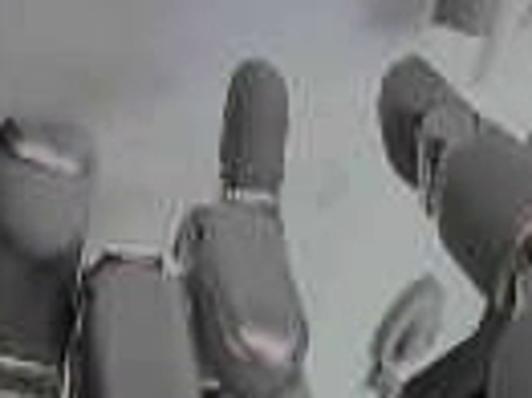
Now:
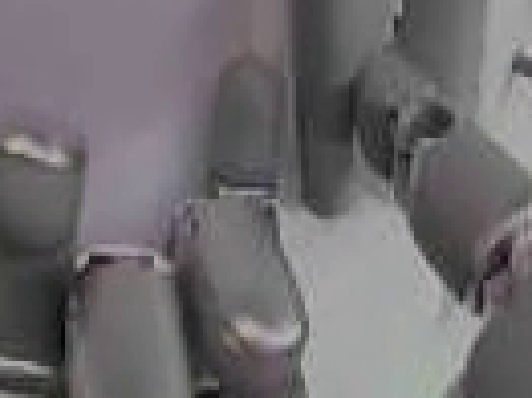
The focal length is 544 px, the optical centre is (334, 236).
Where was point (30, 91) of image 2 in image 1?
out of view
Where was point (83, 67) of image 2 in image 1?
out of view
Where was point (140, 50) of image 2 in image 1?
out of view
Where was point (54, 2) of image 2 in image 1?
out of view
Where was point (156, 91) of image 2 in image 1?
out of view
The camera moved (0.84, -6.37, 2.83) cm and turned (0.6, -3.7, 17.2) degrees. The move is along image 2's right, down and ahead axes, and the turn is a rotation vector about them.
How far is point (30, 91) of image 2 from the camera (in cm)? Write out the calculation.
In image 1: out of view, so can't triangulate
Depth by eye ≈ 9.3 cm
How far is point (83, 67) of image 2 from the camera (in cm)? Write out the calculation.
In image 1: out of view, so can't triangulate
Depth by eye ≈ 10.0 cm
